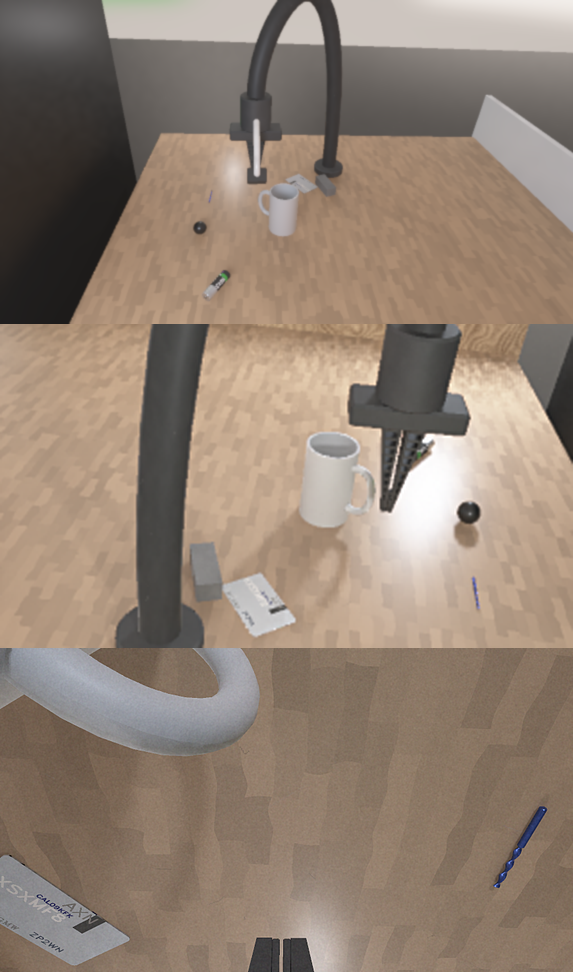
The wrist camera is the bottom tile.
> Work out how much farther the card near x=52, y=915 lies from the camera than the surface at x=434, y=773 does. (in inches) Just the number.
2.1
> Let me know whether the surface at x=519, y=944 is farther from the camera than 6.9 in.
Yep.
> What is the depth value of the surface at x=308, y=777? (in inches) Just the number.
6.6
